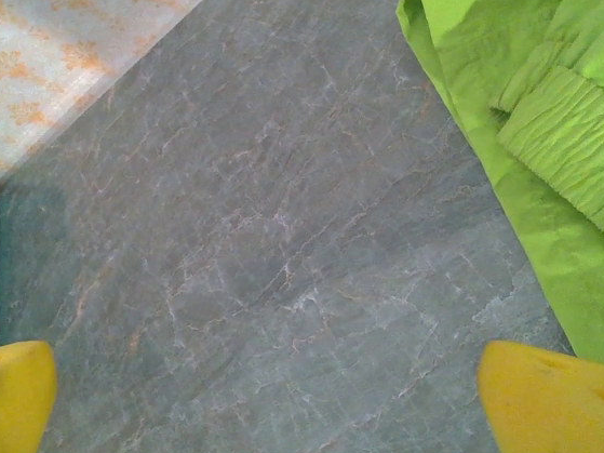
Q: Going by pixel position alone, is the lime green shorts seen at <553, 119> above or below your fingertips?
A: above
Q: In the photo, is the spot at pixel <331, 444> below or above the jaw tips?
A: below
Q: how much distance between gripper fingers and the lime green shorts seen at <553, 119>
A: approx 8 inches
